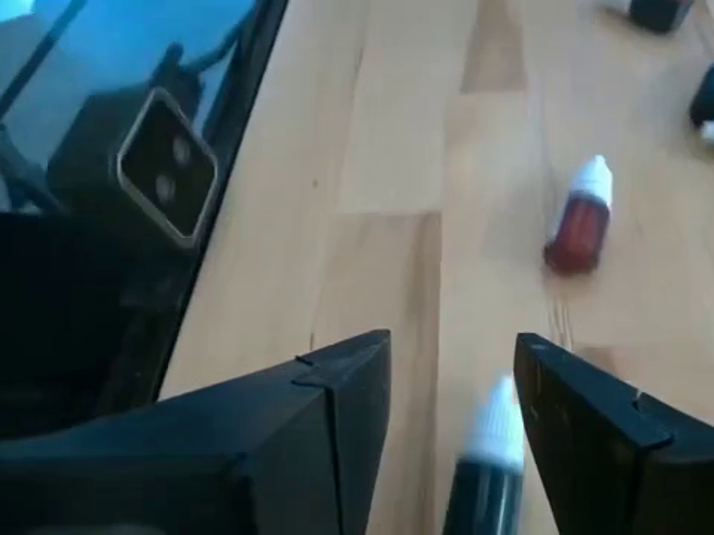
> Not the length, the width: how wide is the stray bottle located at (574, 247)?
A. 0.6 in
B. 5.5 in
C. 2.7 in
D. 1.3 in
A
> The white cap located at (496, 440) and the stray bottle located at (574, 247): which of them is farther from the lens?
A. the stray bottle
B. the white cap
A
